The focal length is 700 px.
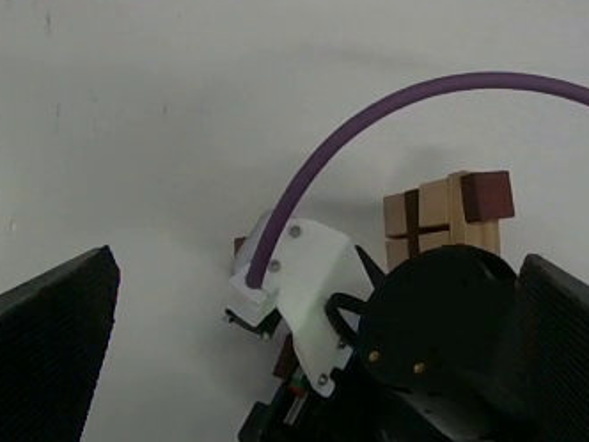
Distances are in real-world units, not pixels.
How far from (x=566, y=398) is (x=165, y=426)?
347 mm

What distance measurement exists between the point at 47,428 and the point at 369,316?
0.156 metres

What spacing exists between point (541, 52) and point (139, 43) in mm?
360

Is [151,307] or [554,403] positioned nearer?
[554,403]

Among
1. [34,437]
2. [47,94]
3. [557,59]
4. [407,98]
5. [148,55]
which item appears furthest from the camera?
[557,59]

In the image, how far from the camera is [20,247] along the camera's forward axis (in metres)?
0.400

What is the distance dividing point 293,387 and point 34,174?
0.641 ft

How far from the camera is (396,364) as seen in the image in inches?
9.49

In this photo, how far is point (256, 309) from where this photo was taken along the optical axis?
0.303 meters

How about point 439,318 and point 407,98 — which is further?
point 407,98

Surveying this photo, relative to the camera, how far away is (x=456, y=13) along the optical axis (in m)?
0.560

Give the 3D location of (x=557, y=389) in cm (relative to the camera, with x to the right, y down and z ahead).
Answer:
(4.5, 2.9, 11.8)

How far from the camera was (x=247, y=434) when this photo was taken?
1.098 ft

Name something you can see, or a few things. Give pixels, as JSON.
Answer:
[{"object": "purple cable", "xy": [573, 94]}]

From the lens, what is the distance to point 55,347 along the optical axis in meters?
0.122

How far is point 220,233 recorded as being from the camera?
45.2 cm

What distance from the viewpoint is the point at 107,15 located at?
1.418ft

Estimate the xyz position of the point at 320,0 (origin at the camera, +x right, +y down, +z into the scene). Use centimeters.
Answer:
(1.9, -16.2, 50.2)
